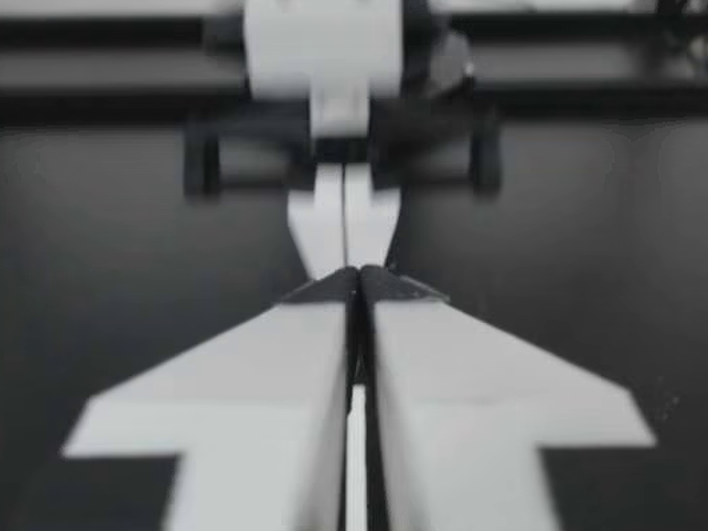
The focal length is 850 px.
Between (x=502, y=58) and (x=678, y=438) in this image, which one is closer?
(x=678, y=438)

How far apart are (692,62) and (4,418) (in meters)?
0.65

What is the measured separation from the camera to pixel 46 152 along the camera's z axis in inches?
26.57

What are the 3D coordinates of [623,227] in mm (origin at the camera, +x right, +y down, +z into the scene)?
(183, -26, 575)

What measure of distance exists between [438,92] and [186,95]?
21.3cm

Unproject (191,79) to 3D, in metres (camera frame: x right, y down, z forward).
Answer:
(-0.148, -0.170, 0.774)

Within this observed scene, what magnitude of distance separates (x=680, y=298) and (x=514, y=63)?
34.4cm

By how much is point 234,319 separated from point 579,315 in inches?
8.09

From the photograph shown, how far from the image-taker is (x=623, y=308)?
508 millimetres

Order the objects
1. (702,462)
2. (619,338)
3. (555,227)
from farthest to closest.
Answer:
(555,227) > (619,338) > (702,462)

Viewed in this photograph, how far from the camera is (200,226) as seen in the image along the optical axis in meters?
0.59

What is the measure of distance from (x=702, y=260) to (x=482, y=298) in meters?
0.15

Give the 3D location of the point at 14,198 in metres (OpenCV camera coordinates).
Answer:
(-0.248, -0.049, 0.624)

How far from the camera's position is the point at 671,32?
0.83 metres

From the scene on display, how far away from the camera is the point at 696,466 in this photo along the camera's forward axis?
416mm

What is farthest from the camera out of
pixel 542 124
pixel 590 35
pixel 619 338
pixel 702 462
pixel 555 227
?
pixel 590 35

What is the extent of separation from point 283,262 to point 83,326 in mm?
129

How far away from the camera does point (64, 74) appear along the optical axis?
2.601 feet

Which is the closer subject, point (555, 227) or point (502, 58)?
point (555, 227)

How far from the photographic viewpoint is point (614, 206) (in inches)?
23.41

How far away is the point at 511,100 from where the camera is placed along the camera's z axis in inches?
28.30

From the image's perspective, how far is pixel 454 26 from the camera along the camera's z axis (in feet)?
2.77

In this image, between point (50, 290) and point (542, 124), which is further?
point (542, 124)
